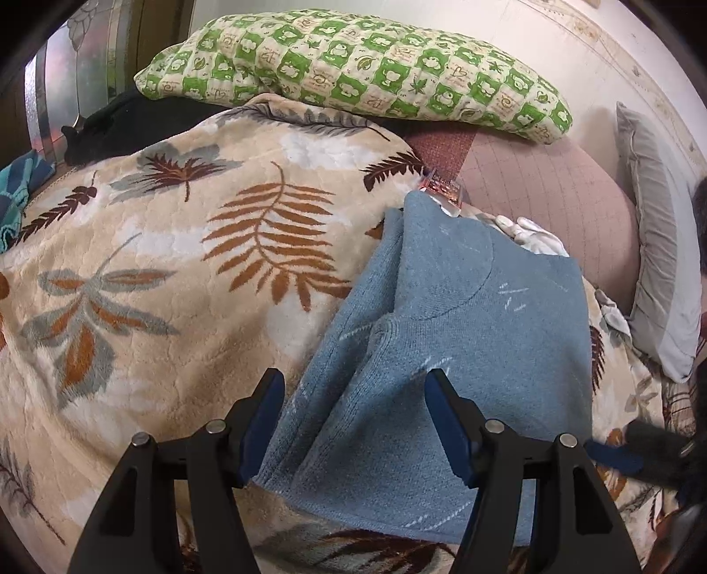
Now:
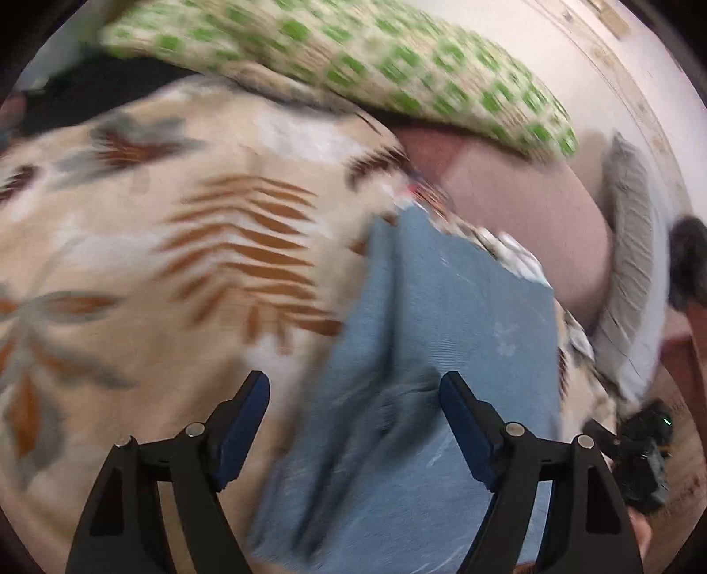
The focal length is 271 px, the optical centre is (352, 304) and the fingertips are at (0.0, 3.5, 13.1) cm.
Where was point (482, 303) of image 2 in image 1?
[486, 266]
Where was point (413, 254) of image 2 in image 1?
[411, 224]
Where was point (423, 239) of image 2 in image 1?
[423, 215]
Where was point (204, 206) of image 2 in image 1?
[240, 208]
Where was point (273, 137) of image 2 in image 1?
[294, 152]
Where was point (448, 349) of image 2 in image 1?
[447, 300]
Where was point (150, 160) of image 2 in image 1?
[192, 178]
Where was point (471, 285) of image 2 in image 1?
[475, 253]
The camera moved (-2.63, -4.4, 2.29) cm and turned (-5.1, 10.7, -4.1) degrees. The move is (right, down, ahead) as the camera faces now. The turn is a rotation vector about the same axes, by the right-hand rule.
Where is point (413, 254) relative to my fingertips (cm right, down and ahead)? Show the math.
Same point in image 1: (411, 224)
Lens distortion: small
Corrected for the turn = (411, 224) rotated by (5.1, -10.7, 4.1) degrees = (367, 202)
Disparity in y = 202 - 254 = -52 px
Pixels from centre = 202 - 304 = -102 px
Depth = (focal length * move down - pixels from centre * move ahead) / disparity = (271 * (-4.4) - (-102) * 2.29) / (-52) = (-1192.4 - (-233.58)) / (-52) = -958.82 / (-52) = 18.4 cm
Right of the camera: about 4.3 cm
Down from the camera: about -3.5 cm
From the fingertips = (right, down, depth) - fingertips = (4.3, -3.5, 18.4) - (0.0, 3.5, 13.1) = (4.3, -7.0, 5.3) cm
Between the fingers? no
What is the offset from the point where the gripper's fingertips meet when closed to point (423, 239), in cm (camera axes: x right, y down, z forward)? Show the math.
Same point in image 1: (423, 215)
Lens distortion: too large to triangulate
Estimated depth: about 19.6 cm
Right of the camera: about 5.3 cm
Down from the camera: about -4.9 cm
From the fingertips = (right, down, depth) - fingertips = (5.3, -4.9, 19.6) - (0.0, 3.5, 13.1) = (5.3, -8.4, 6.5) cm
Between the fingers? no
